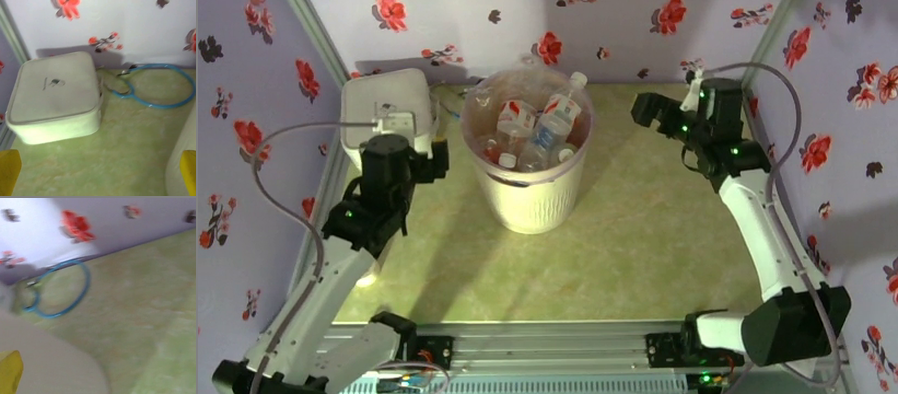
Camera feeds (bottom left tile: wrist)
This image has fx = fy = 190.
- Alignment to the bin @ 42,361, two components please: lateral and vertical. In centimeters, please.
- The offset is 9.3 cm to the left and 12.4 cm down.
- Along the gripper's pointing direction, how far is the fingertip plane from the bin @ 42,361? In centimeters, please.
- Roughly 11.2 cm ahead of the tips.
